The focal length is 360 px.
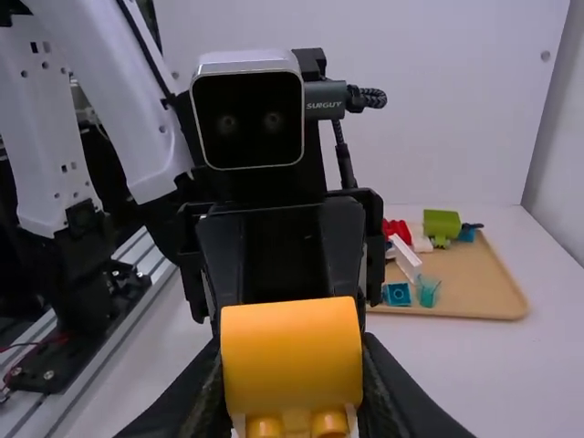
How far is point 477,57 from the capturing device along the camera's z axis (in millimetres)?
683

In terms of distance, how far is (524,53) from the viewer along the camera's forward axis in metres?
0.669

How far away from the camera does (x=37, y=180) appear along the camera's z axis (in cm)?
33.2

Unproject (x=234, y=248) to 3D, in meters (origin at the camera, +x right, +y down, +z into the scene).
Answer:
(-0.023, 0.010, 0.140)

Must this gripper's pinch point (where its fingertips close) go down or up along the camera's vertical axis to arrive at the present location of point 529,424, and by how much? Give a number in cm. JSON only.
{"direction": "down", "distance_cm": 16.6}

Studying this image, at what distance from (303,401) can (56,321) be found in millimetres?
525

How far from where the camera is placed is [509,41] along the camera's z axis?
2.181 ft

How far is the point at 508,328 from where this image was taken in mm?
469

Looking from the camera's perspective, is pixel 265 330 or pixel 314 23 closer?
pixel 265 330

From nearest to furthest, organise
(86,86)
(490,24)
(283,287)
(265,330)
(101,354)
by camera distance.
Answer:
(265,330)
(283,287)
(86,86)
(101,354)
(490,24)

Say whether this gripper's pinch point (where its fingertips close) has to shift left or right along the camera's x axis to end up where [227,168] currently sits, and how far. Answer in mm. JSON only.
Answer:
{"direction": "left", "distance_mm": 27}

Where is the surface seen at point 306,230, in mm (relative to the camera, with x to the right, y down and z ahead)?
(6, 3, 163)

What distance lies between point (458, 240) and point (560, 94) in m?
0.345

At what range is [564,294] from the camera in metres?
0.524

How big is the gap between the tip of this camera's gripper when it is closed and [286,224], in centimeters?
7.5

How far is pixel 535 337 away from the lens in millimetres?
453

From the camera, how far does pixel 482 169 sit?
77.4 cm

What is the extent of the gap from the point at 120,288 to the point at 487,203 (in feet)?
2.504

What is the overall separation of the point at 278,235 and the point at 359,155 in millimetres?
675

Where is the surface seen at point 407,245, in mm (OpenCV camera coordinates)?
(207, 39, 647)

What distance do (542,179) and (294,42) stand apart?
0.582 metres

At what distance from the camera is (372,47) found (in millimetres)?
700

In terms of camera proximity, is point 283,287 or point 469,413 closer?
point 283,287

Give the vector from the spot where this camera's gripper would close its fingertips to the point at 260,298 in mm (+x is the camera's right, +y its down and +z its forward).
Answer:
(-15, -1, 65)

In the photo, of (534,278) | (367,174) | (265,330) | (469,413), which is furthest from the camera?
(367,174)

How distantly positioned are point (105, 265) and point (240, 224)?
35.1 centimetres
